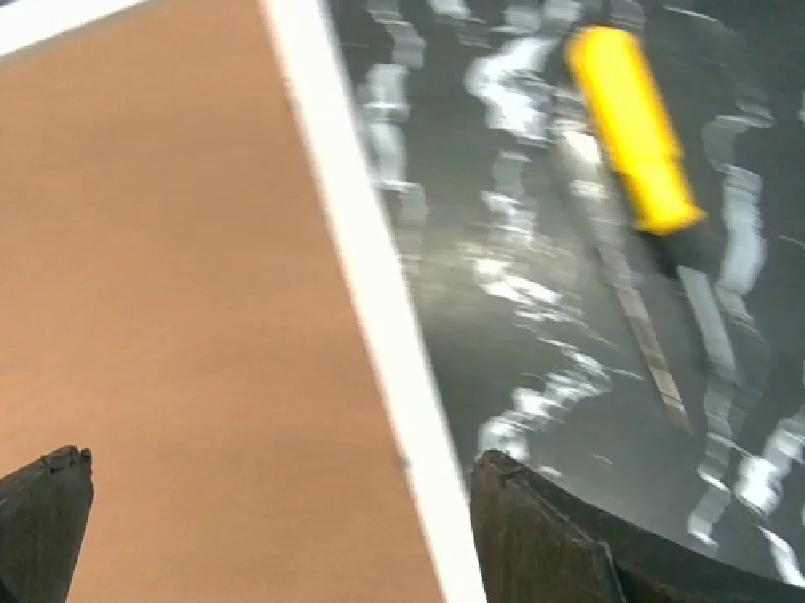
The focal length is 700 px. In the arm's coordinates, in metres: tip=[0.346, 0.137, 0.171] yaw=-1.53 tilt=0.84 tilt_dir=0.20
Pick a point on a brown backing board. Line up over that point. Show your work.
Brown backing board: at (16, 270)
Where the gripper would land: (347, 405)
Error right in the image: about -0.144 m
Error up in the image: about 0.059 m
Image right, in the arm's axes = (cos(yaw), sin(yaw)) = (cos(-1.53), sin(-1.53)) = (0.041, -0.999)
Image up, in the arm's axes = (-sin(yaw), cos(yaw)) = (0.999, 0.041)
Move = error right * image right + error up * image up = -0.144 * (0.041, -0.999) + 0.059 * (0.999, 0.041) = (0.053, 0.146) m
New position = tip + move = (0.346, 0.137) + (0.053, 0.146) = (0.399, 0.283) m
Distance to move = sqrt(0.053^2 + 0.146^2) = 0.155 m
Lined up to begin with (within 0.02 m)? 0.155 >= 0.02, so no
